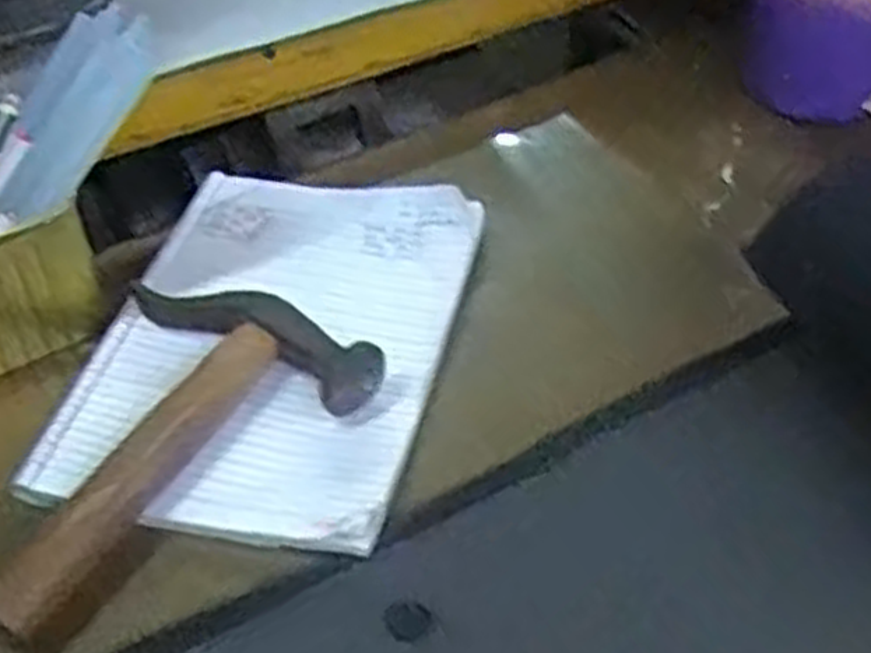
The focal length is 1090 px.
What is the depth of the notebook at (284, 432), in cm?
49.4
